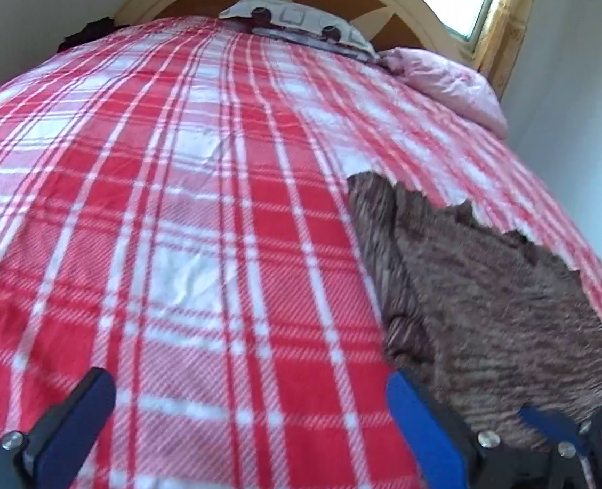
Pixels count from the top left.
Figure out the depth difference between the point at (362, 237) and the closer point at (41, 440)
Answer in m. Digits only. 0.193
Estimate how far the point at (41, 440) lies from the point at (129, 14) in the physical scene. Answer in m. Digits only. 1.774
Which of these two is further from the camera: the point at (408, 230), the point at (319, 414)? point at (408, 230)
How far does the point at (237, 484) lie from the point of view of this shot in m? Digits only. 0.109
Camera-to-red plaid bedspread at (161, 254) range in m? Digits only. 0.188
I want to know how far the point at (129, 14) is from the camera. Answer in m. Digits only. 1.142
